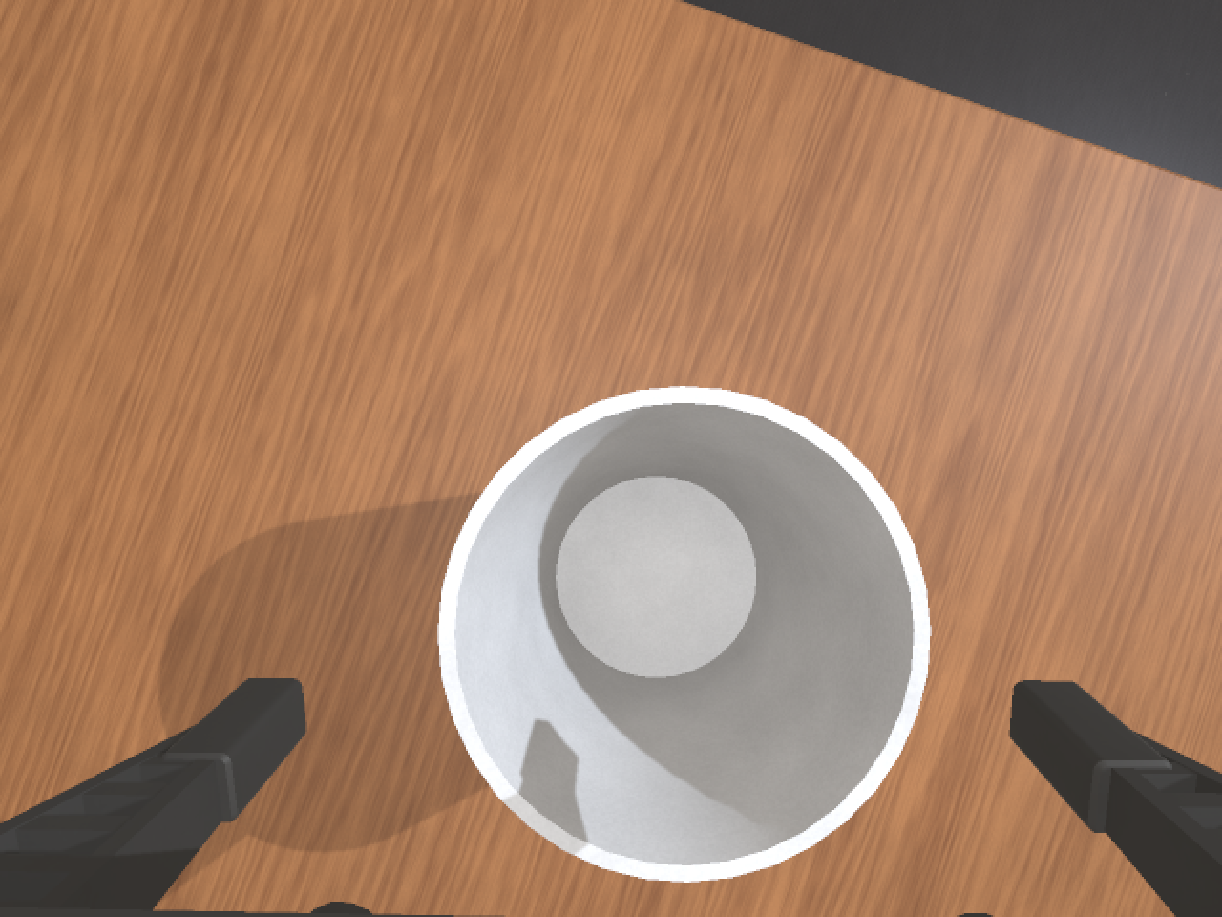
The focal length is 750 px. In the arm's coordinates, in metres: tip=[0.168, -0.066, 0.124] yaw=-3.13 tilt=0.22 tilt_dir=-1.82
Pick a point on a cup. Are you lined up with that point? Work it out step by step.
Cup: at (684, 633)
Going straight down, the gripper lands at: (627, 590)
Offset right in the picture ≈ 0.016 m
Offset up in the picture ≈ -0.012 m
Picture right, in the arm's axes = (cos(yaw), sin(yaw)) = (cos(-3.13), sin(-3.13)) = (-1.000, -0.012)
Picture up, in the arm's axes = (-sin(yaw), cos(yaw)) = (0.012, -1.000)
Move = offset right · picture right + offset up · picture up = 0.016 · (-1.000, -0.012) + (-0.012) · (0.012, -1.000) = (-0.016, 0.012) m
Goal = tip + move = (0.168, -0.066) + (-0.016, 0.012) = (0.152, -0.054) m
Length of the move = √((-0.016)² + 0.012²) = 0.02000 m
Lined up (within 0.02 m)? 0.02000 ≥ 0.02, so no
